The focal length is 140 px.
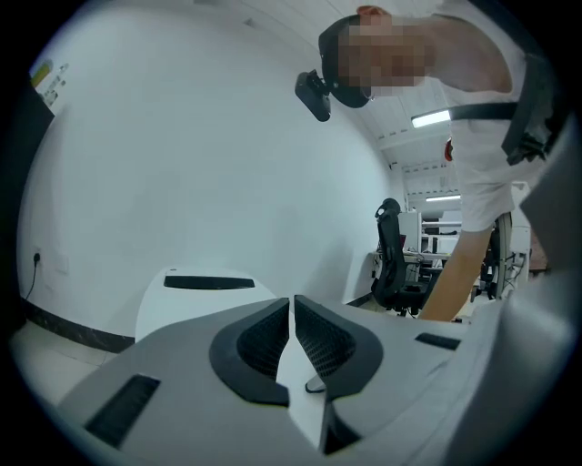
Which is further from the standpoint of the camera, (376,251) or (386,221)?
(376,251)

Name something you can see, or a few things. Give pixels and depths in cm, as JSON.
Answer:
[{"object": "lid", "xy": [195, 292], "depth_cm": 33.4}]

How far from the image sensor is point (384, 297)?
0.79m

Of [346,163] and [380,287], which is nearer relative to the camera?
[380,287]

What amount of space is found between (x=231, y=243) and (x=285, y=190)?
448mm

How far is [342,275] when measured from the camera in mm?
1243

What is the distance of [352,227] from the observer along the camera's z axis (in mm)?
1355

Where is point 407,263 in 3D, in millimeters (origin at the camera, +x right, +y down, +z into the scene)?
(1074, 309, 1048)

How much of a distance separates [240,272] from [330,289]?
0.82 metres

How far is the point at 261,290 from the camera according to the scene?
464 mm

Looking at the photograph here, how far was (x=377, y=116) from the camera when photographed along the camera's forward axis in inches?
65.57

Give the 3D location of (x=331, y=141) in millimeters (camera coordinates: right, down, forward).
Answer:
(371, -861, 1166)

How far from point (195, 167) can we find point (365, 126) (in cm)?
255.3

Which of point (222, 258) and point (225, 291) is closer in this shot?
point (225, 291)

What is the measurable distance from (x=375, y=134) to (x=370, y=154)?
0.73m

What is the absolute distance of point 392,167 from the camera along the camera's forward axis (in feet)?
8.89

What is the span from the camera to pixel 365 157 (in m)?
1.67

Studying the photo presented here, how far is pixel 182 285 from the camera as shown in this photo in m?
0.33
